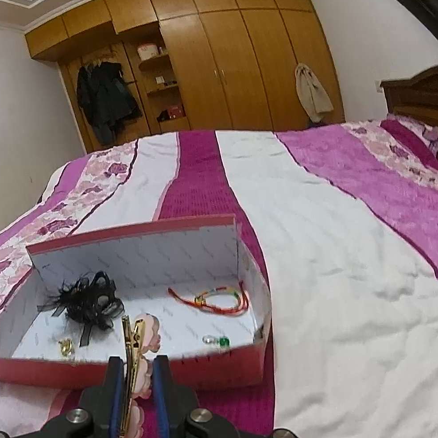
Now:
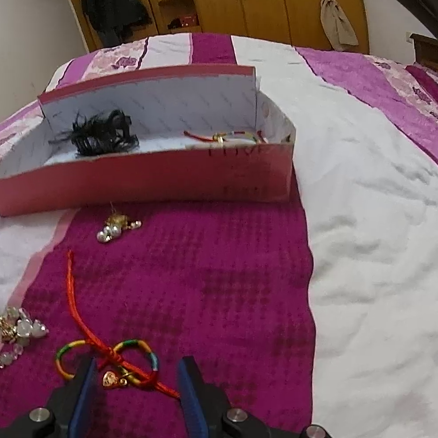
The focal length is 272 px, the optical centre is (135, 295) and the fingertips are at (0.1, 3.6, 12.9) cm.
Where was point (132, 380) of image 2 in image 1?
out of view
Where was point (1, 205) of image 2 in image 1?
out of view
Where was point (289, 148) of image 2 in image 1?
[261, 347]
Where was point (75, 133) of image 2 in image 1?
[63, 298]
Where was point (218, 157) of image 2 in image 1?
[191, 364]
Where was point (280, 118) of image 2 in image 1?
[259, 281]
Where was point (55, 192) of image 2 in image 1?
[46, 377]
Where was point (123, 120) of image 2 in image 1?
[108, 284]
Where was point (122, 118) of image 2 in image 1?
[106, 281]
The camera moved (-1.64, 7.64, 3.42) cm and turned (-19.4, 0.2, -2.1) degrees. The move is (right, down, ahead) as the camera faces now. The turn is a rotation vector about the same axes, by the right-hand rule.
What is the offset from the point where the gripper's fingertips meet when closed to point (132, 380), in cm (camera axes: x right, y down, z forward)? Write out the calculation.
In image 1: out of view, so can't triangulate
Depth ≈ 12.3 cm
Right of the camera ≈ -0.1 cm
Down from the camera ≈ 4.0 cm
Offset = (right, down, depth) - fingertips = (-0.1, 4.0, 12.3) - (0.1, 3.6, 12.9) = (-0.2, 0.4, -0.6) cm
Between the fingers? yes
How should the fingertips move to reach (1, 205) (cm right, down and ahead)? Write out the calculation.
In image 1: out of view, so can't triangulate
Depth ≈ 23.3 cm
Right of the camera ≈ -13.0 cm
Down from the camera ≈ -8.8 cm
Offset = (right, down, depth) - fingertips = (-13.0, -8.8, 23.3) - (0.1, 3.6, 12.9) = (-13.1, -12.4, 10.4) cm
Between the fingers? no
